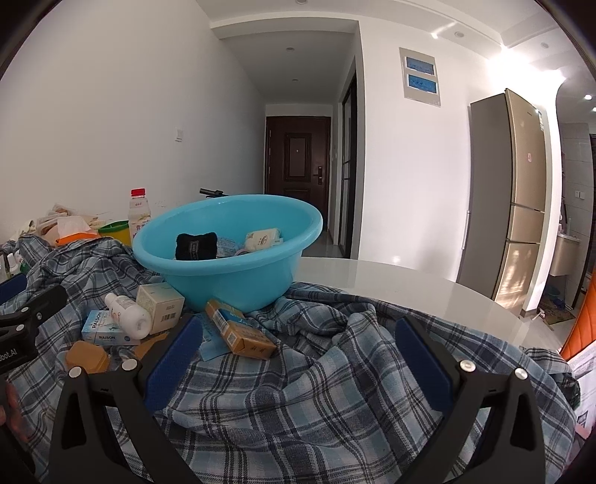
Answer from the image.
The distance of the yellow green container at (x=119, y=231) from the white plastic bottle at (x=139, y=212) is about fifteen centimetres.
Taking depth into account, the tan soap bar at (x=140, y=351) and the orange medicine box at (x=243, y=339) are thirteen centimetres apart.
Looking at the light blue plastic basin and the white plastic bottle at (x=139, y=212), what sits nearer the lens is the light blue plastic basin.
